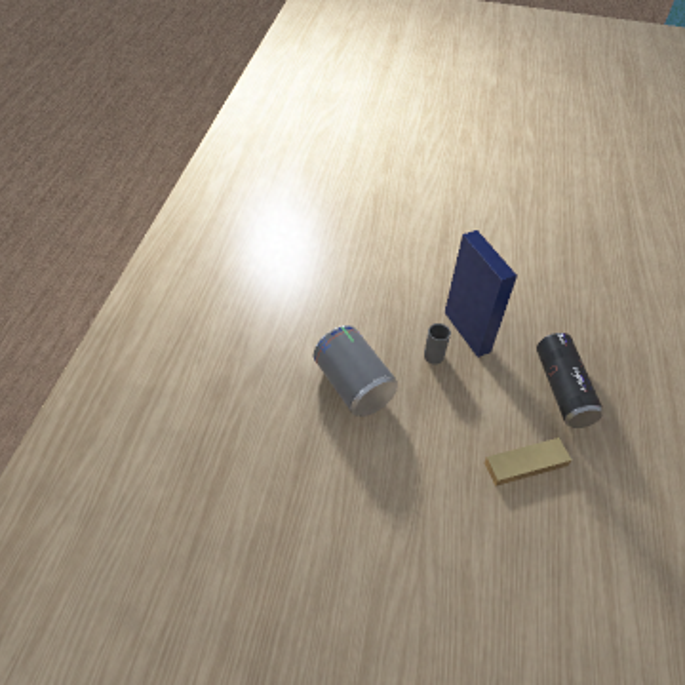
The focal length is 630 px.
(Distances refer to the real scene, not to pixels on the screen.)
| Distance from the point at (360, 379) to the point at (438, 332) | 16.4 cm |
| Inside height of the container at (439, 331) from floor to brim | 5.3 cm |
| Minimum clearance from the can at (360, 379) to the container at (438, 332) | 7.9 cm |
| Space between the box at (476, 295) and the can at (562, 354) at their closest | 6.2 cm |
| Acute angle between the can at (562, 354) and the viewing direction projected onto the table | 9° |
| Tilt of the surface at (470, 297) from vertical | 0° |
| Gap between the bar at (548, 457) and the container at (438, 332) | 16.8 cm |
